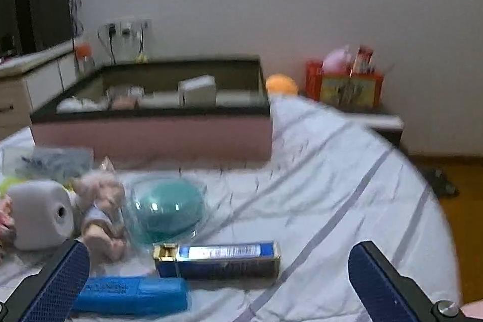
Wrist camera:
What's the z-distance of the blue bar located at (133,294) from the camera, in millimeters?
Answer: The distance between the lens and the blue bar located at (133,294) is 163 mm.
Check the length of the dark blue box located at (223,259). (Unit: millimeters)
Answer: The overall length of the dark blue box located at (223,259) works out to 79 mm.
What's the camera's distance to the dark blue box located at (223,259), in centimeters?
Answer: The dark blue box located at (223,259) lies at roughly 18 cm from the camera.
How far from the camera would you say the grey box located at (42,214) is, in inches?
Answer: From the viewpoint of this photo, the grey box located at (42,214) is 7 in away.
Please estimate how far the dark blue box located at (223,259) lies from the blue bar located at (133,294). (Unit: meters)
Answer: Measured point to point, the dark blue box located at (223,259) and the blue bar located at (133,294) are 0.06 m apart.
